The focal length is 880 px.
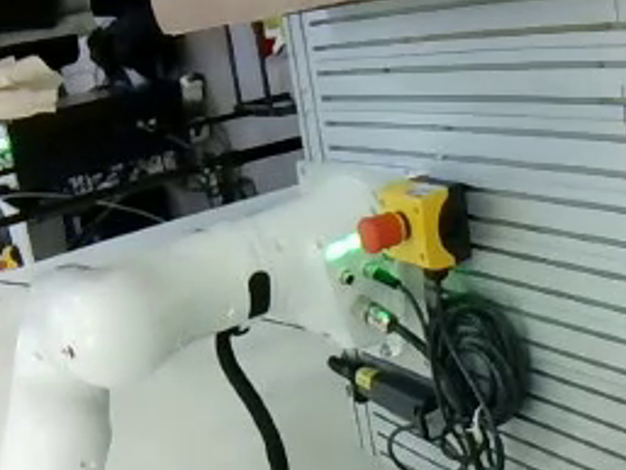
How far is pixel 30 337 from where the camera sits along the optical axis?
2.753 feet

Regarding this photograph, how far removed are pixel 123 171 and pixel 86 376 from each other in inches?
105.89

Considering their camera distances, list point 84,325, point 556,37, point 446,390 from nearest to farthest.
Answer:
point 556,37
point 84,325
point 446,390

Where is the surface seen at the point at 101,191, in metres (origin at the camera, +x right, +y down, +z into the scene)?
(-0.820, -0.173, 3.354)

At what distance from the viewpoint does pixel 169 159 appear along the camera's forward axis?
3538 mm

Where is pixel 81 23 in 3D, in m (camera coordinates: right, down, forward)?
(-0.550, -0.498, 2.002)

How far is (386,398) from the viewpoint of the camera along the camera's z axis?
1066 mm

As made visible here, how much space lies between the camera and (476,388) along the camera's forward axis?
88.8cm

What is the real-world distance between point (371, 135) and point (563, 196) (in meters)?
0.295

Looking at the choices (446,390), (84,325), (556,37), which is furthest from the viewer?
(446,390)

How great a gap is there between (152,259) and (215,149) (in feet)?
8.101

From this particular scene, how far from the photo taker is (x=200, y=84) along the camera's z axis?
329.7cm

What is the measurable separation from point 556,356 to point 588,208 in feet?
0.541

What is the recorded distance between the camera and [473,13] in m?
0.791

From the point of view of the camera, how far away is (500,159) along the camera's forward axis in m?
0.815

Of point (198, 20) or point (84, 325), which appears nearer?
point (84, 325)

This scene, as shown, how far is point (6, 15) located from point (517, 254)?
149.2 centimetres

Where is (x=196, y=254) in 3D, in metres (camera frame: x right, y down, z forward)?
(-0.121, 0.019, 0.908)

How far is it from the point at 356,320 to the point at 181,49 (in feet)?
8.526

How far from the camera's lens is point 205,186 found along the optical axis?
338.9 centimetres

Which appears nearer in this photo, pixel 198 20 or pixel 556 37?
pixel 556 37

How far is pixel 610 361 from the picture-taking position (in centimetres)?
76.2
